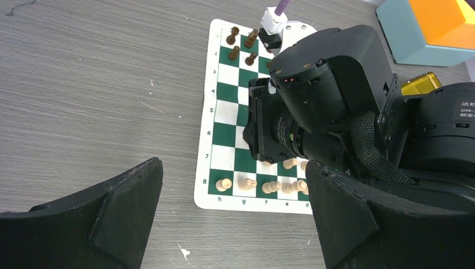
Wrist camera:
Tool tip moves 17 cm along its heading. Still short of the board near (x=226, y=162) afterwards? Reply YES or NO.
NO
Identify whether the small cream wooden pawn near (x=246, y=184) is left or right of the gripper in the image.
I'd say right.
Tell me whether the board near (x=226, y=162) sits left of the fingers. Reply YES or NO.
YES
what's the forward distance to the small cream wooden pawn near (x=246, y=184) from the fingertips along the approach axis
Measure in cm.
Looks like 8 cm.
